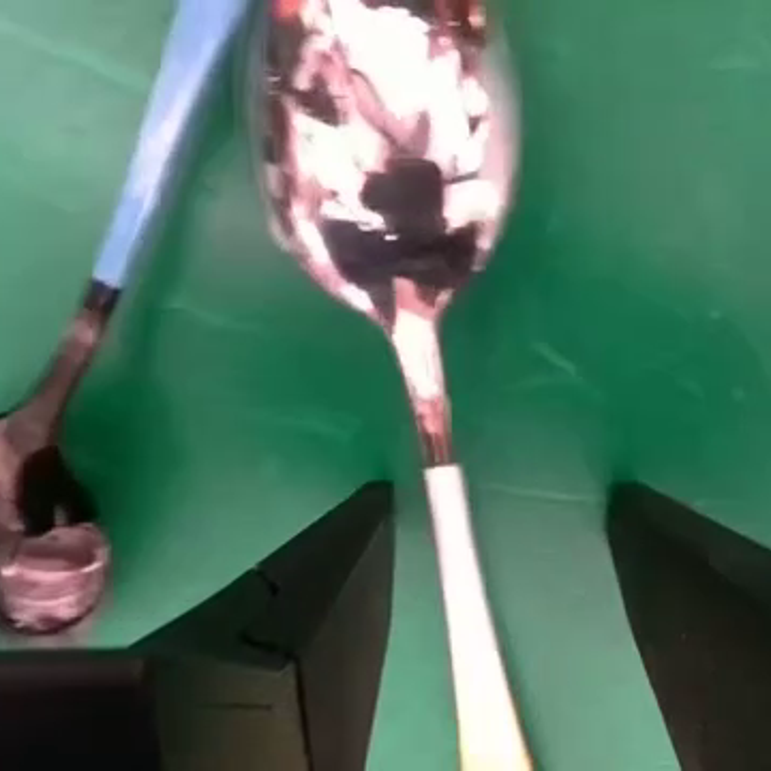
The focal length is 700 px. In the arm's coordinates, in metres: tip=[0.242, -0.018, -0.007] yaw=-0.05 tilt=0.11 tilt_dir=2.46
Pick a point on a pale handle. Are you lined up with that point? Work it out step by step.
Pale handle: at (480, 645)
Spot straight below the gripper: (506, 513)
Offset right in the image ~ -0.003 m
Offset up in the image ~ -0.019 m
Image right, in the arm's axes = (cos(yaw), sin(yaw)) = (cos(-0.05), sin(-0.05)) = (0.999, -0.050)
Image up, in the arm's axes = (-sin(yaw), cos(yaw)) = (0.050, 0.999)
Move = offset right * image right + offset up * image up = -0.003 * (0.999, -0.050) + (-0.019) * (0.050, 0.999) = (-0.004, -0.019) m
Target = tip + move = (0.242, -0.018) + (-0.004, -0.019) = (0.238, -0.037) m
Length of the move = sqrt((-0.004)**2 + (-0.019)**2) = 0.019 m
Lined up (within 0.02 m)? 0.019 < 0.02, so yes
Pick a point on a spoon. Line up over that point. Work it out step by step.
Spoon: at (384, 108)
Spot straight below the gripper: (506, 513)
Offset right in the image ~ -0.015 m
Offset up in the image ~ 0.058 m
Image right, in the arm's axes = (cos(yaw), sin(yaw)) = (cos(-0.05), sin(-0.05)) = (0.999, -0.050)
Image up, in the arm's axes = (-sin(yaw), cos(yaw)) = (0.050, 0.999)
Move = offset right * image right + offset up * image up = -0.015 * (0.999, -0.050) + 0.058 * (0.050, 0.999) = (-0.012, 0.059) m
Target = tip + move = (0.242, -0.018) + (-0.012, 0.059) = (0.230, 0.041) m
Length of the move = sqrt((-0.012)**2 + 0.059**2) = 0.060 m
Already lined up (within 0.02 m)? 0.060 >= 0.02, so no
